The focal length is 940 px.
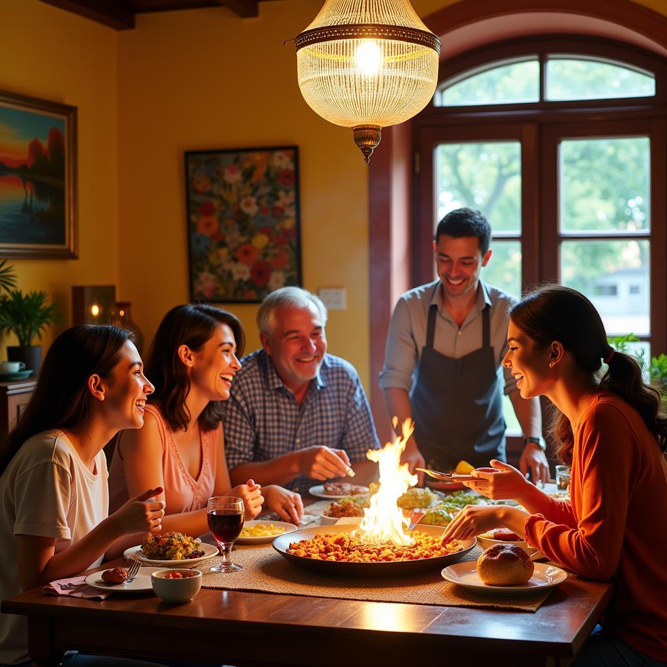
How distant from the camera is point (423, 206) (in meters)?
4.90

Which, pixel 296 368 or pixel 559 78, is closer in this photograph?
pixel 296 368

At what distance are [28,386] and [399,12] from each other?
7.88 ft

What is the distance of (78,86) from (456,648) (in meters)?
3.94

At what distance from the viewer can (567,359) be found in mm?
2205

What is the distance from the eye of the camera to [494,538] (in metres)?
2.24

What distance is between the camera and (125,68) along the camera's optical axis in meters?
5.05

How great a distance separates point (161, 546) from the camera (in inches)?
83.3

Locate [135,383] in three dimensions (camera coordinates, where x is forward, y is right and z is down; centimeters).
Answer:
(231, -49, 12)

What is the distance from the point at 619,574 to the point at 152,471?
1.25 metres

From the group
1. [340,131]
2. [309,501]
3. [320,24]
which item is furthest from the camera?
[340,131]

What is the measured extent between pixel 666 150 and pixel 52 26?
306cm

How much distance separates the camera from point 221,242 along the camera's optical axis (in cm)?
490

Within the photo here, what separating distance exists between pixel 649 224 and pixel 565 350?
269 centimetres

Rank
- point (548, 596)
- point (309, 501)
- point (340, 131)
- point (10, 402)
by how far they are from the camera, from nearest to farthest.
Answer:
point (548, 596) < point (309, 501) < point (10, 402) < point (340, 131)

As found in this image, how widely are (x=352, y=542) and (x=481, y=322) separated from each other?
177 cm

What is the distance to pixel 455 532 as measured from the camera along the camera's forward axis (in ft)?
7.30

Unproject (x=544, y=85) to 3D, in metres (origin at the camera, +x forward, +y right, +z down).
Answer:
(4.71, 1.06, -1.25)

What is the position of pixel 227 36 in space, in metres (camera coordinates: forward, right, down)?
(4.82, -0.55, -1.53)

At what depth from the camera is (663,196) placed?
4.59 meters

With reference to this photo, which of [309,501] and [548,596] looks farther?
[309,501]

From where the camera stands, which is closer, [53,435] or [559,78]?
[53,435]

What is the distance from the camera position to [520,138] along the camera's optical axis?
474cm
